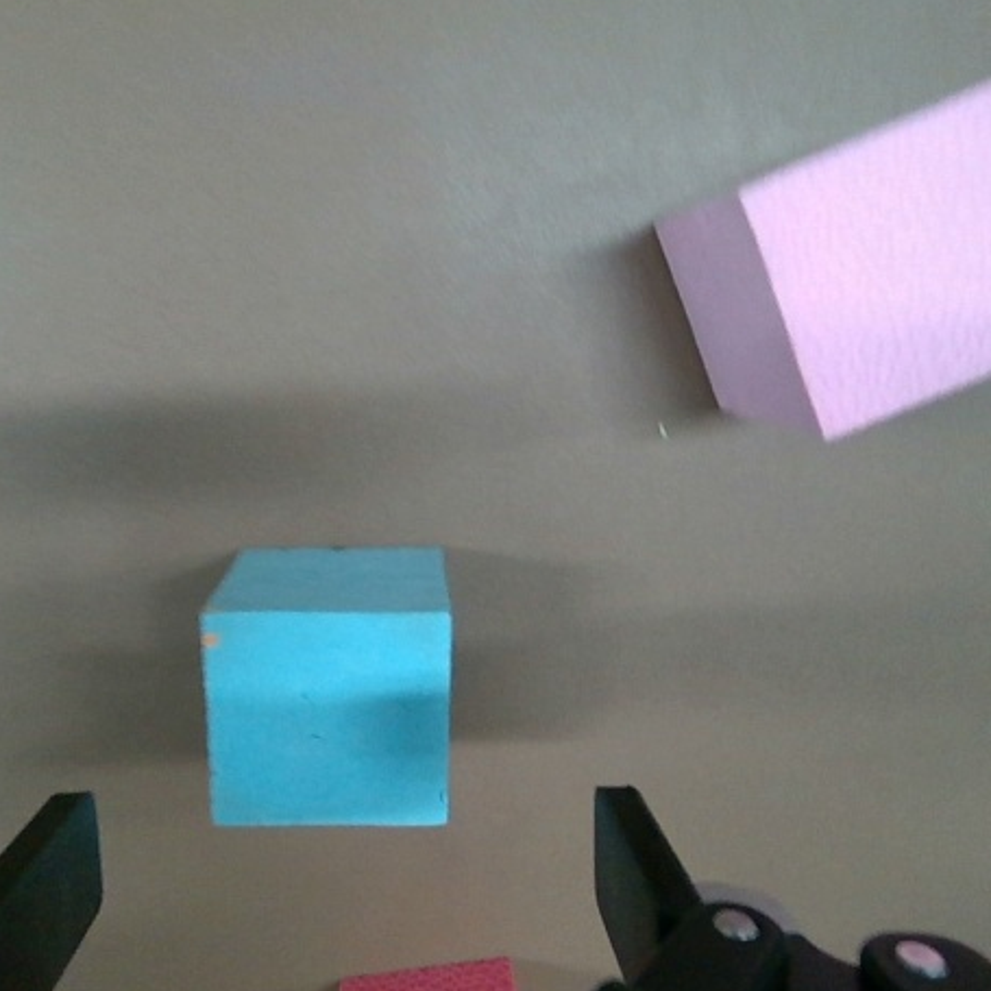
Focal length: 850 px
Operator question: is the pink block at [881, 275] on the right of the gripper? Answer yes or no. yes
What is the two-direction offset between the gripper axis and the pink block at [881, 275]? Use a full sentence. In the end effector's frame, pointing the fingers straight at the pink block at [881, 275] calls for a shift of 118 mm to the right and 105 mm up.
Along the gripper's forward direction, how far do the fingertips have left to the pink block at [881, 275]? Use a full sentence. In the pointing direction, the distance still to close between the jaws and the pink block at [881, 275] is 34 mm.
